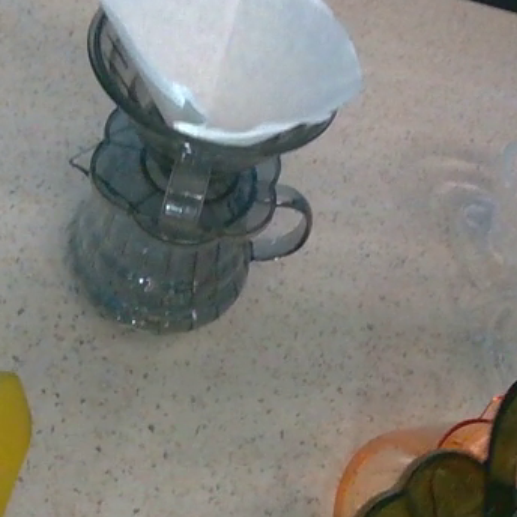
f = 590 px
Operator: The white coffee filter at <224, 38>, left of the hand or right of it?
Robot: left
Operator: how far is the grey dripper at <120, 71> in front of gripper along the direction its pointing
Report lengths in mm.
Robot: 141 mm
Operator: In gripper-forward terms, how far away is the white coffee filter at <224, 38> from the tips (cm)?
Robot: 21.1 cm
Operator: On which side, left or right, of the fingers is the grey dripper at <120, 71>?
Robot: left
